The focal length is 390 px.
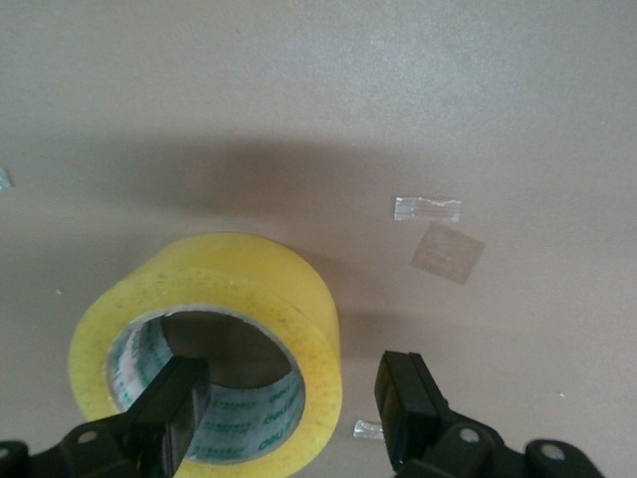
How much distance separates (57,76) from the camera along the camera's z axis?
0.164m

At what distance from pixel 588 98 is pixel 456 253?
0.086 meters

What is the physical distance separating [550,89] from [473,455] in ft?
0.488

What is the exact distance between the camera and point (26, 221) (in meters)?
0.184

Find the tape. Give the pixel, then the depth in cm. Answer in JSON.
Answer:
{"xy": [250, 284], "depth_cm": 13.9}

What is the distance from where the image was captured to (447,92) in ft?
0.537

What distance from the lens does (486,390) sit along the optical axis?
0.209m

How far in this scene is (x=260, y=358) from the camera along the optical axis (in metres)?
0.205

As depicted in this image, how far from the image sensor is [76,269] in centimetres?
19.2

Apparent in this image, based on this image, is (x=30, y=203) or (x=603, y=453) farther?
(x=603, y=453)

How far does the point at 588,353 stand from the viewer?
0.660 feet

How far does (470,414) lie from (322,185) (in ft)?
0.501

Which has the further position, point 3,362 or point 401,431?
point 3,362

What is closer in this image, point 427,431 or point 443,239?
point 427,431

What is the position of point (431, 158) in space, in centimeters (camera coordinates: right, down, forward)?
(5.0, -3.7, 17.2)

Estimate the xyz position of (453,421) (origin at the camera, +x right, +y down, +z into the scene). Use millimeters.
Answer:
(40, 55, 116)

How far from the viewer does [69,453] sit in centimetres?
10.1

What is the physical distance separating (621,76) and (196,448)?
24.6cm
